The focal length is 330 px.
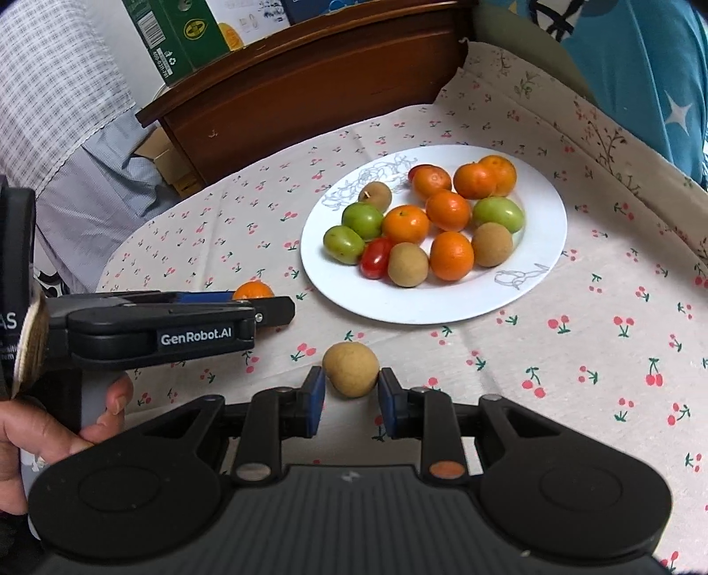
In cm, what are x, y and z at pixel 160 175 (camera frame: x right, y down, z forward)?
(-40.1, -25.7, 58.3)

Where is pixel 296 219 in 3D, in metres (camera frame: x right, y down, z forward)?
(-0.050, -0.073, 0.304)

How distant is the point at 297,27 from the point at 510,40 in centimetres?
24.0

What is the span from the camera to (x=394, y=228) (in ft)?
0.711

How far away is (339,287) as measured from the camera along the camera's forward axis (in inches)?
8.45

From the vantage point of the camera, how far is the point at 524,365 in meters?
0.154

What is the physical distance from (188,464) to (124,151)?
28.02 inches

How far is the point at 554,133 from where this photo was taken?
22.0cm

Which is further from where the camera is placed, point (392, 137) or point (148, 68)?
point (148, 68)

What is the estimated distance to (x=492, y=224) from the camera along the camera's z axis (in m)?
0.185

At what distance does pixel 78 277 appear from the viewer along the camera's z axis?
22.30 inches

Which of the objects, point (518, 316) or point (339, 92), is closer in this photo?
point (518, 316)

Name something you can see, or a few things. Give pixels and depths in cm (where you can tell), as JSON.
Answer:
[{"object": "checked cloth", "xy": [58, 89]}, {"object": "loose orange", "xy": [253, 291]}, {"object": "brown fruit", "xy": [351, 369], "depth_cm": 14.4}, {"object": "white plate", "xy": [544, 248], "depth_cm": 18.0}]

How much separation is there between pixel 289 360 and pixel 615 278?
0.219 metres

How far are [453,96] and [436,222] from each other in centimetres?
25.1

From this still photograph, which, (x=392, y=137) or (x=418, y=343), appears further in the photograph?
(x=392, y=137)

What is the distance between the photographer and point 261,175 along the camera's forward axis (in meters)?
0.384

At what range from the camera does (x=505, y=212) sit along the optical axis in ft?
0.625
